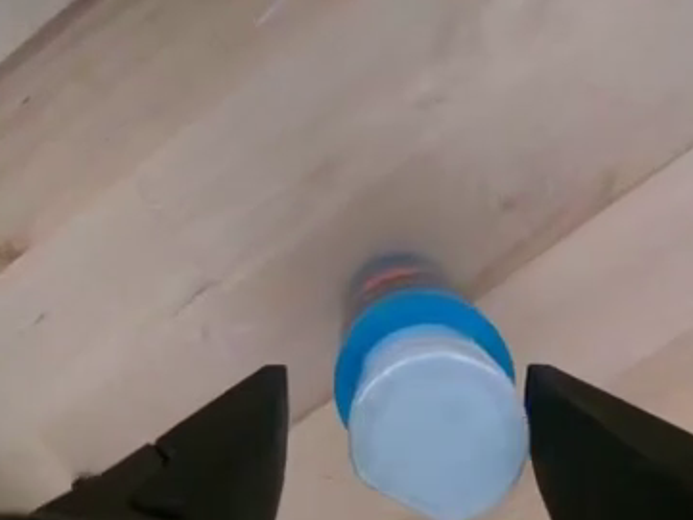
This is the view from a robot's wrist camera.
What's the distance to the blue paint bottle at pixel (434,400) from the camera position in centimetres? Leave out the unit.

9.7

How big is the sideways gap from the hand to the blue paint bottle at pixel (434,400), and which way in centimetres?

right: 0.3

